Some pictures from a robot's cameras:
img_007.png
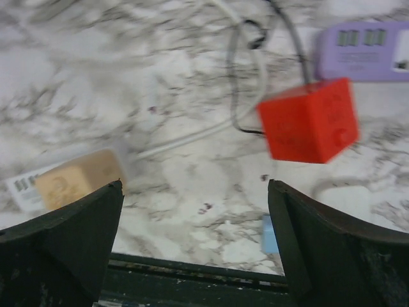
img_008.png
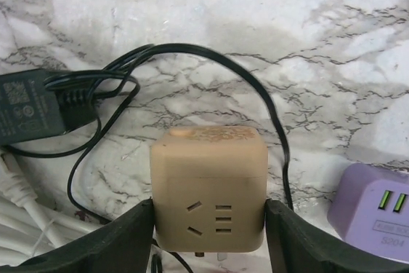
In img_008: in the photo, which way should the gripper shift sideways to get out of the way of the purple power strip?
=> Left.
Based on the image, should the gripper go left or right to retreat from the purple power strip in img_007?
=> Left.
